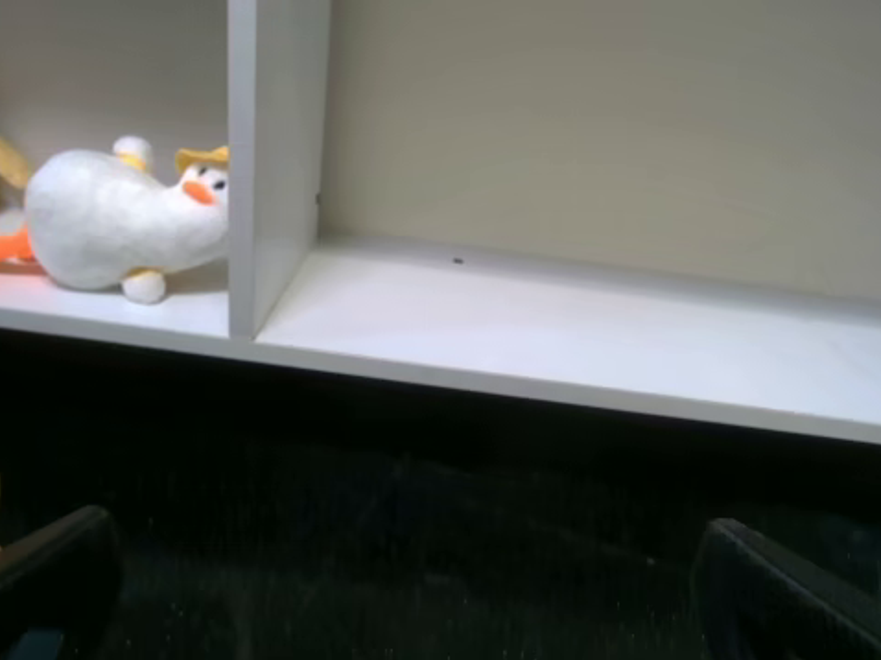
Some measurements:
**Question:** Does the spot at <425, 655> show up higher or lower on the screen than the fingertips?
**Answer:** Lower

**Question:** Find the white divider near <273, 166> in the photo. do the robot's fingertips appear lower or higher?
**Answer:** Lower

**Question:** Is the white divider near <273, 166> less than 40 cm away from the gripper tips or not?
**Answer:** Yep

